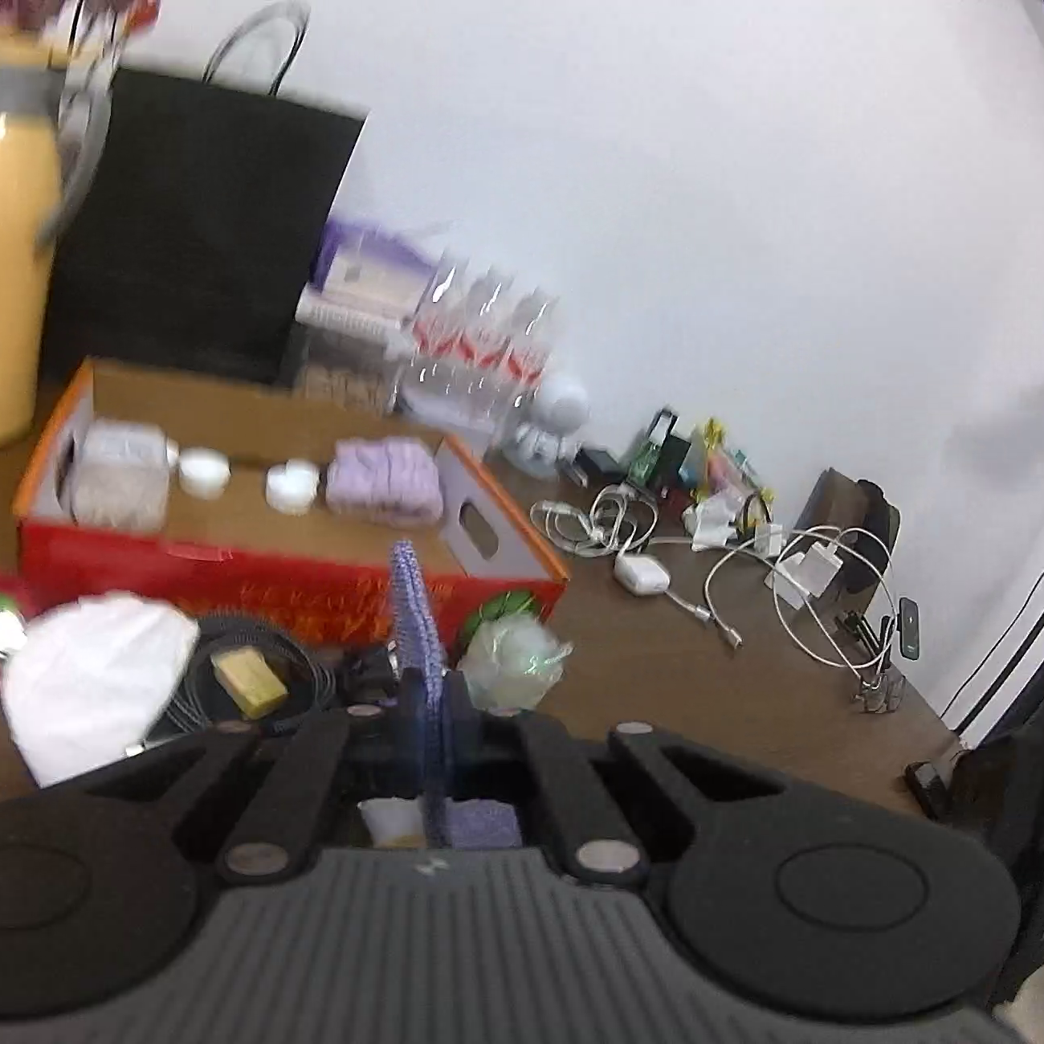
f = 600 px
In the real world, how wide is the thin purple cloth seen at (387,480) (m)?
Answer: 0.090 metres
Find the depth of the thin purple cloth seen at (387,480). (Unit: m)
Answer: 0.467 metres
